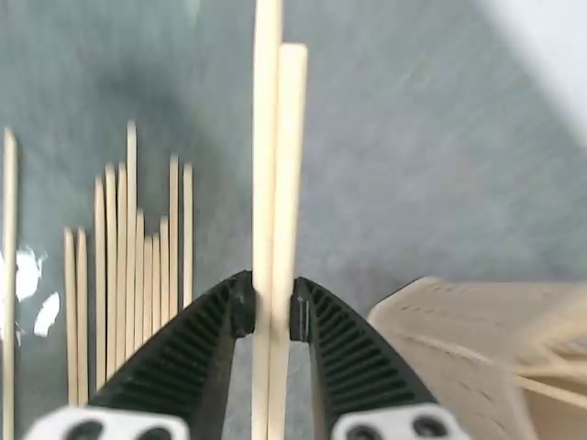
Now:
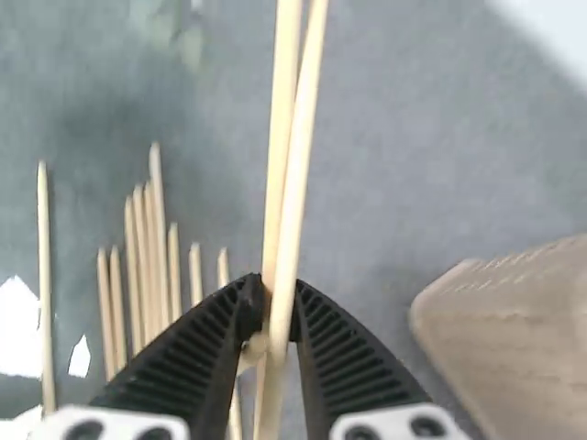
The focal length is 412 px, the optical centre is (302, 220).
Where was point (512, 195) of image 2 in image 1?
[479, 216]
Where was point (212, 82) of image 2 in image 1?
[198, 65]
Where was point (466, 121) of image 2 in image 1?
[447, 137]
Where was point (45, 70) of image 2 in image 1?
[22, 30]
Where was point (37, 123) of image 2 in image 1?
[10, 87]
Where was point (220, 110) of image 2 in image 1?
[204, 96]
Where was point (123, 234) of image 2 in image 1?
[92, 214]
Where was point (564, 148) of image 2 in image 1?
[536, 175]
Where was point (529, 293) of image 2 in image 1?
[473, 335]
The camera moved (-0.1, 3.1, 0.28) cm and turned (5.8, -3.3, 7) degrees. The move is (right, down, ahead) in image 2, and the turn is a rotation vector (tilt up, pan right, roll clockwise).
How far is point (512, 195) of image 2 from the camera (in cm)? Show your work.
Match in image 1: (479, 216)
Lens distortion: small
Corrected for the turn = (479, 216) rotated by (-5.8, 3.3, -7) degrees = (509, 234)
Shift in y = 234 - 195 = 39 px
Pixels from centre = 234 - 220 = 14 px
Depth = (focal length · move down - pixels from centre · move ahead) / shift = (412 · 3.1 - 14 · 0.28) / 39 = (1277.2 - 3.92) / 39 = 1273.28 / 39 = 32.6 cm
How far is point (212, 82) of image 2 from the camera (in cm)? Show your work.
Match in image 1: (198, 65)
Lens distortion: small
Corrected for the turn = (198, 65) rotated by (-5.8, 3.3, -7) degrees = (211, 124)
Shift in y = 124 - 82 = 42 px
Pixels from centre = 124 - 220 = -96 px
Depth = (focal length · move down - pixels from centre · move ahead) / shift = (412 · 3.1 - (-96) · 0.28) / 42 = (1277.2 - (-26.88)) / 42 = 1304.08 / 42 = 31.0 cm
